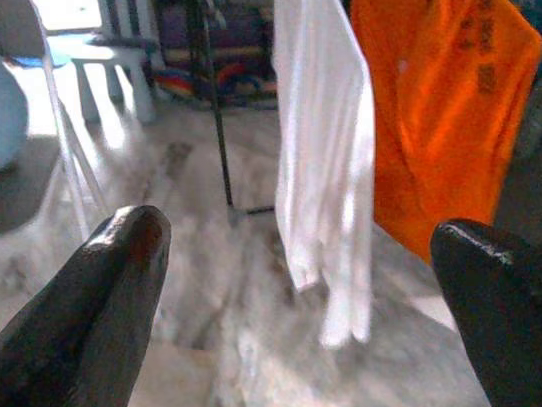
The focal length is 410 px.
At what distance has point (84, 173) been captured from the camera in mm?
897

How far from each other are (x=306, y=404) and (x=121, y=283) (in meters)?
0.825

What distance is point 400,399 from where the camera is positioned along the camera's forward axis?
0.808 m

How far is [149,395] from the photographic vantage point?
80.2 cm

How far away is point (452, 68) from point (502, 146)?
0.441 feet

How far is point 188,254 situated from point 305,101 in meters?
0.638

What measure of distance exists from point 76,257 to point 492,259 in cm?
7.7

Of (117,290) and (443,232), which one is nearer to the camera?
(117,290)

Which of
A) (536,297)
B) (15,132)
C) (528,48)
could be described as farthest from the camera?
(15,132)

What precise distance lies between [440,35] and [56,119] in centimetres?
66.9

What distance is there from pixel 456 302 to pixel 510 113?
1.809 ft

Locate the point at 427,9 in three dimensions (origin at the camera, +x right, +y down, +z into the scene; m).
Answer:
(0.236, -0.292, 0.607)

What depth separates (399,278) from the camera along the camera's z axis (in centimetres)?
104.5

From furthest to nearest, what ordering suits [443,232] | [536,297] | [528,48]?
[528,48], [443,232], [536,297]

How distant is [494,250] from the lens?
0.078 m

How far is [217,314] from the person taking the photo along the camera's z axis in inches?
37.27

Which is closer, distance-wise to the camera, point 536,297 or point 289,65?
point 536,297

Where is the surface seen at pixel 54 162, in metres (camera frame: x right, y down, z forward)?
(-0.399, -0.075, 0.751)

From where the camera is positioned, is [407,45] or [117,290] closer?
[117,290]

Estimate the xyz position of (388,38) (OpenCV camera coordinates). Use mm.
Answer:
(195, -274, 672)

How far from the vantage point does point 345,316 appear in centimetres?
60.6

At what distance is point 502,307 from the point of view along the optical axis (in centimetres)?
7.3

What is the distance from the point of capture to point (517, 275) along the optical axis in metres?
0.070
